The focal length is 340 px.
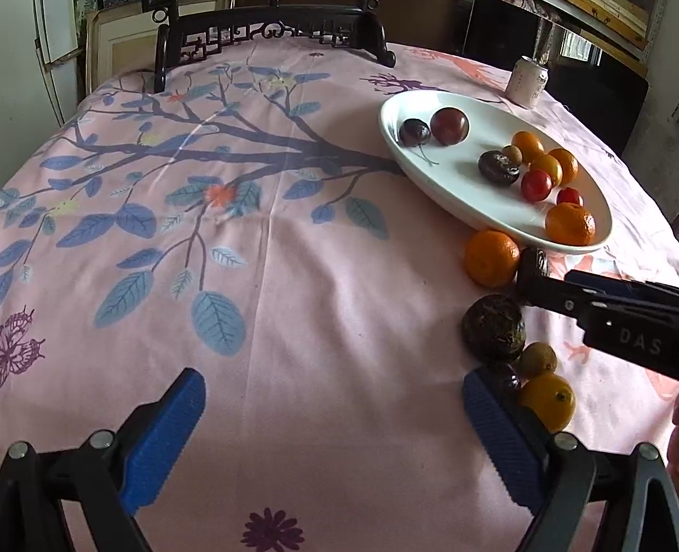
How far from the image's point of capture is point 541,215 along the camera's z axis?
269 millimetres

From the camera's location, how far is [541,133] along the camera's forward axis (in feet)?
1.114

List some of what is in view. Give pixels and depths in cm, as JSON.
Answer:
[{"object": "white plate", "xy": [420, 176], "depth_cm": 22.6}, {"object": "brown wrinkly fruit", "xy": [494, 329], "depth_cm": 17.2}, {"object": "can", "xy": [527, 82], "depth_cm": 44.9}, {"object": "yellow-orange fruit", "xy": [549, 403], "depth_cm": 13.6}]

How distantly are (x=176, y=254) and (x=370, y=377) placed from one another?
0.141 metres

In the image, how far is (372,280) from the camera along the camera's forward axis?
207mm

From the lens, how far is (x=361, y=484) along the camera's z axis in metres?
0.133

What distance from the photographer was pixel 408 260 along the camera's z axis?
22.1 centimetres

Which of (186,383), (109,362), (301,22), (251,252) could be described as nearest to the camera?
(186,383)

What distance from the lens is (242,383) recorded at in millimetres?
157

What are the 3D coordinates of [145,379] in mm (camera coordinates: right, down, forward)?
(-100, 54, 147)

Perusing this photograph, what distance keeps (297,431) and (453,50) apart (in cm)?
133.2

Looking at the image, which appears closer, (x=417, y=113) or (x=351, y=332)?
(x=351, y=332)

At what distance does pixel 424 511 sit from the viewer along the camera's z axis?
0.125m

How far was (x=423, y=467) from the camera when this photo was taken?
0.461ft

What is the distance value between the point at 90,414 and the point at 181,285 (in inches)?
3.72

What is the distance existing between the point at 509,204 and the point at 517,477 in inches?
10.09

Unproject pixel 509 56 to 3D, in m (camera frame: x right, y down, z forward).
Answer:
(1.357, -1.733, 1.998)

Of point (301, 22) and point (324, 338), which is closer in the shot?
point (324, 338)
